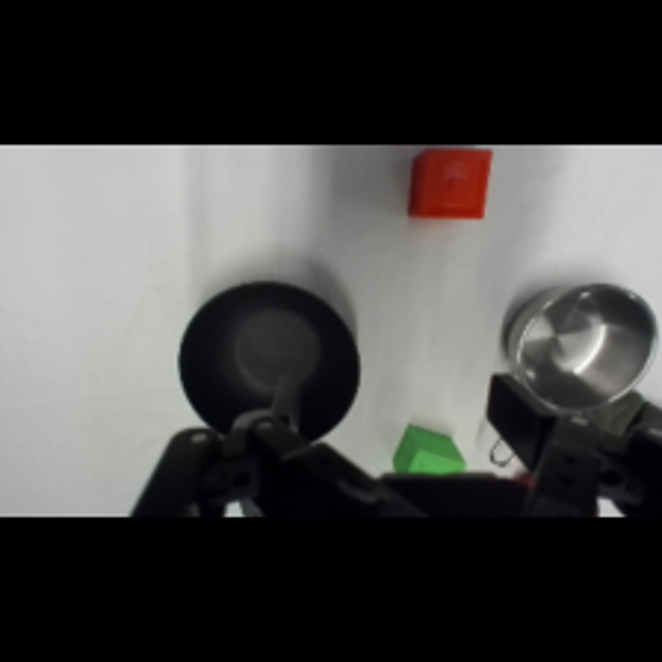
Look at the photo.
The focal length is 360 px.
In the real scene, the point at (521, 285) and the shiny silver bowl at (580, 338) are separated by 9 centimetres, point to point.
The black bowl at (270, 359) appears at a camera distance of 41 centimetres.
The z-distance from the camera to the shiny silver bowl at (580, 338) is 40 centimetres.
